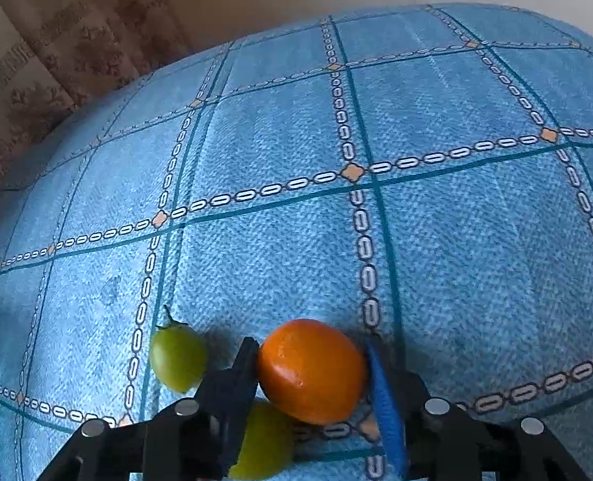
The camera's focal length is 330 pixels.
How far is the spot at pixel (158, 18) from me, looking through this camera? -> 75.7 cm
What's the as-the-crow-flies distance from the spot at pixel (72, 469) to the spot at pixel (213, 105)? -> 27.1 cm
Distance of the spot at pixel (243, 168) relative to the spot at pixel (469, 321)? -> 15.7 cm
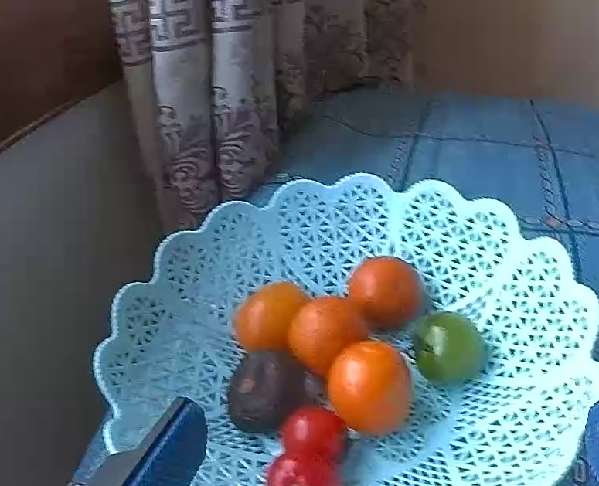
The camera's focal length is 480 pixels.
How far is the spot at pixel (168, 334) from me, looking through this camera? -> 23.0 cm
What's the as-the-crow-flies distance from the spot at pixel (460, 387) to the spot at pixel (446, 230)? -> 9.0 cm
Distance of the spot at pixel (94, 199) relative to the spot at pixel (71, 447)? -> 18.8 cm
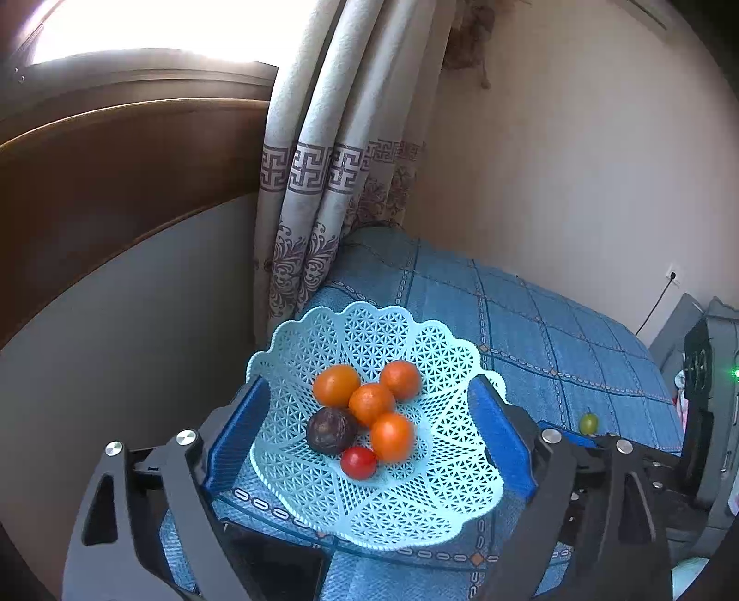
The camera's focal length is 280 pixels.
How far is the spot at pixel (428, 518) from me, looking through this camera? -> 15.1 cm
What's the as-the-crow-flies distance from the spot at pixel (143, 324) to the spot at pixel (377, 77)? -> 31.9 cm
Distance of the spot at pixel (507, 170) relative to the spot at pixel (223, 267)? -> 109.8 cm
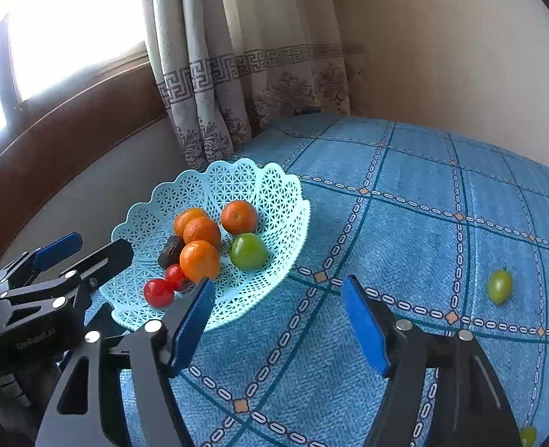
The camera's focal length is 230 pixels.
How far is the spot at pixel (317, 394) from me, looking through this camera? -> 12.6 cm
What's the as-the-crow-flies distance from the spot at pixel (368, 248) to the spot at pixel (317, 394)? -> 13.9 cm
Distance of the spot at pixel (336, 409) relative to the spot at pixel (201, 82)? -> 38.5 cm
